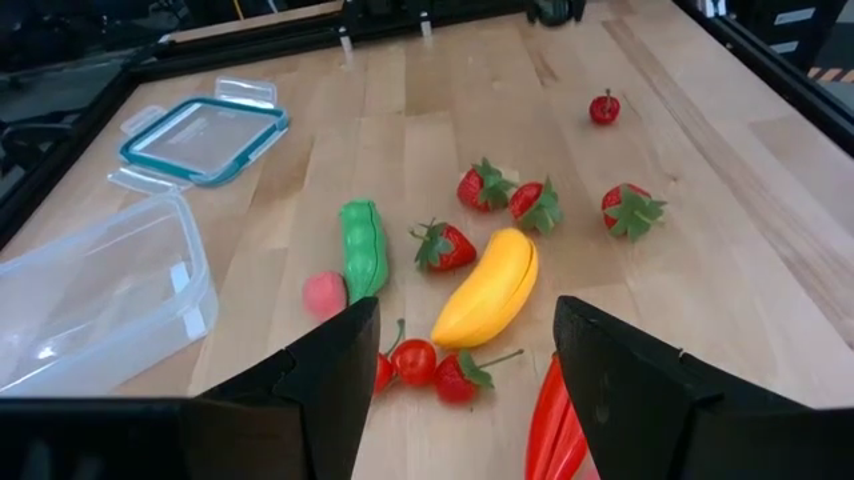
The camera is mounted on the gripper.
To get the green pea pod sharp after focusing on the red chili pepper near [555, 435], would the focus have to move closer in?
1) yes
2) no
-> 2) no
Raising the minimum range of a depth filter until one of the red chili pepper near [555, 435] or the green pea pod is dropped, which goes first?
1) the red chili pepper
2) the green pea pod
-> 1) the red chili pepper
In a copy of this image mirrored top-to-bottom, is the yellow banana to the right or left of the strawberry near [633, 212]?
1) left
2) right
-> 1) left
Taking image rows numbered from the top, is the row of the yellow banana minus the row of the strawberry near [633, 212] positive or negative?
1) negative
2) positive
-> 2) positive
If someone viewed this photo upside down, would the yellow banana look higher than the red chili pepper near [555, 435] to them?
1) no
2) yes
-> 1) no
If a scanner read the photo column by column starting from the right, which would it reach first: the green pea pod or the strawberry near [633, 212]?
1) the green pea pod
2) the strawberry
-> 2) the strawberry
